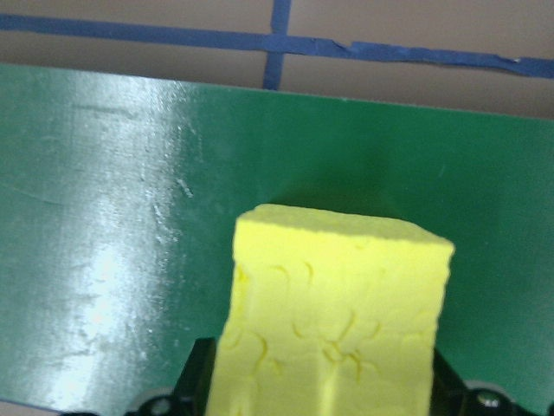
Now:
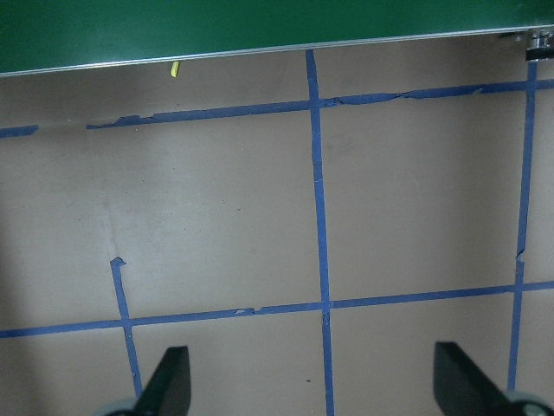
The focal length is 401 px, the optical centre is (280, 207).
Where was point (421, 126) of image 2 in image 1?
out of view
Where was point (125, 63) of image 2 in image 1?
out of view
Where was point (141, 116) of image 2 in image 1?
out of view
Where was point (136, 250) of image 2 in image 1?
out of view
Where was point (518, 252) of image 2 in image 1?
out of view
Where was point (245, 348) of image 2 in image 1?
out of view
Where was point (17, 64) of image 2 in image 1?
out of view
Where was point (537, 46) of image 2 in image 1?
out of view
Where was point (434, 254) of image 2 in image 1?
out of view
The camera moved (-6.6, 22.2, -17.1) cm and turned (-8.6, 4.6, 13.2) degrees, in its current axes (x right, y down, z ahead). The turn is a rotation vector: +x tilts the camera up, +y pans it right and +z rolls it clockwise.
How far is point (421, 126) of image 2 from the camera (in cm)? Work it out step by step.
Same point in image 1: out of view, so can't triangulate
Depth ≈ 44.8 cm
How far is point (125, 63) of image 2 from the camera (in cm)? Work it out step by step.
Same point in image 1: out of view, so can't triangulate
Depth ≈ 35.8 cm
